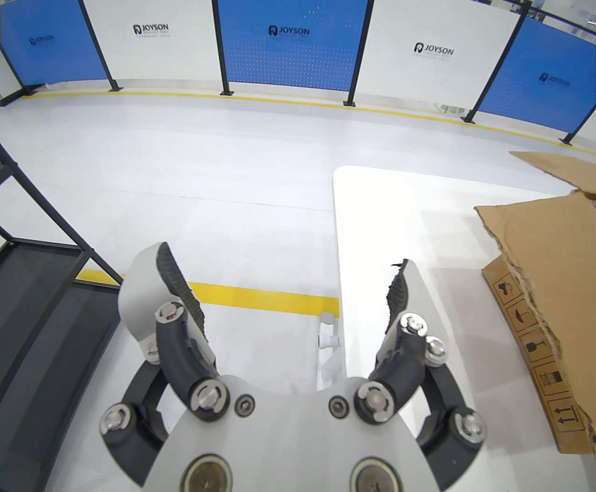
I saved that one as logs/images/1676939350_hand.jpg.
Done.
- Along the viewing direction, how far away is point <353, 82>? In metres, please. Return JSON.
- {"answer_m": 2.26}
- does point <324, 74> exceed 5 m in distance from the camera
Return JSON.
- {"answer": false}
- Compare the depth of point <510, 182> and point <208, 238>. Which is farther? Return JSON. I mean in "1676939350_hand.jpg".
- {"answer": "point <510, 182>"}
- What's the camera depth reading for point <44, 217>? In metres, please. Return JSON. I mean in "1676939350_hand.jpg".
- {"answer_m": 1.23}
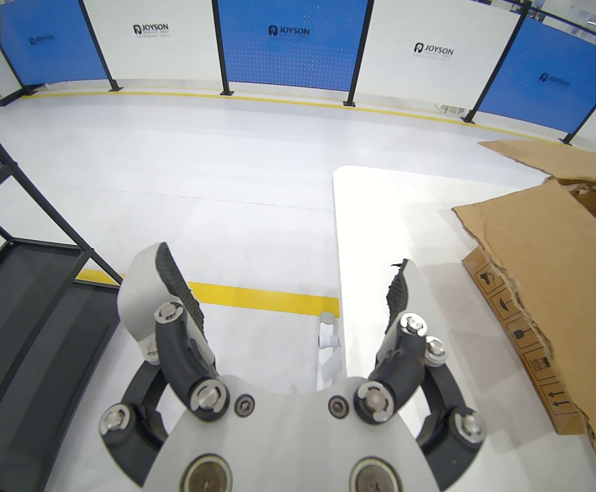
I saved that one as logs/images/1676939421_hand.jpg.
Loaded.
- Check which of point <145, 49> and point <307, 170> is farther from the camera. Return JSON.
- {"answer": "point <145, 49>"}
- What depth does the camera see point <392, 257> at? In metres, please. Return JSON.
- {"answer_m": 0.34}
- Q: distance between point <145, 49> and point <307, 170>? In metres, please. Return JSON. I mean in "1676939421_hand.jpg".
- {"answer_m": 2.29}
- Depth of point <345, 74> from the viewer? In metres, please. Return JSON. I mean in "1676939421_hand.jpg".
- {"answer_m": 2.22}
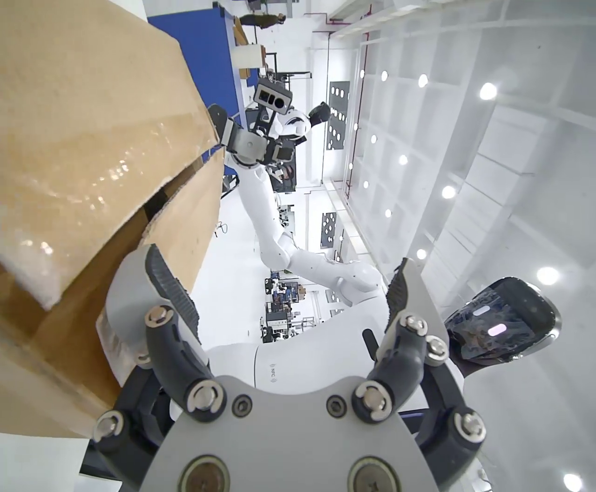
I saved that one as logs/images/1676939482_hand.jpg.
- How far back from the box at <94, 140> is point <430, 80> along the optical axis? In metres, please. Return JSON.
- {"answer_m": 4.43}
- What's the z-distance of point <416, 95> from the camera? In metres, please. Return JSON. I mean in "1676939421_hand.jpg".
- {"answer_m": 2.29}
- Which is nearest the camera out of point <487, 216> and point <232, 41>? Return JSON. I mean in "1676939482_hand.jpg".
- {"answer": "point <232, 41>"}
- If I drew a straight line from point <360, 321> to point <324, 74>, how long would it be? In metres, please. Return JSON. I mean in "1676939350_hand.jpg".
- {"answer_m": 2.76}
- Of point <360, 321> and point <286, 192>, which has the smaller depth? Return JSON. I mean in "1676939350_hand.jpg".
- {"answer": "point <360, 321>"}
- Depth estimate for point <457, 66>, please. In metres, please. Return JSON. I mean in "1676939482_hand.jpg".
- {"answer_m": 3.86}
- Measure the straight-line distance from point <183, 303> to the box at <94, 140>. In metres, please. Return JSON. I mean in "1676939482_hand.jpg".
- {"answer_m": 0.07}
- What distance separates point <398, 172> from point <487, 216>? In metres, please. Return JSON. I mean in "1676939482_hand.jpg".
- {"answer_m": 2.58}
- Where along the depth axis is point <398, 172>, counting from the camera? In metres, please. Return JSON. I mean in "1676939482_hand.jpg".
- {"answer_m": 5.99}
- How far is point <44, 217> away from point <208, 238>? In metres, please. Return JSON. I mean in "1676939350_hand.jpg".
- {"answer_m": 1.03}
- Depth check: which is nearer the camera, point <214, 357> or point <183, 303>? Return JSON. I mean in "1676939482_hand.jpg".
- {"answer": "point <183, 303>"}
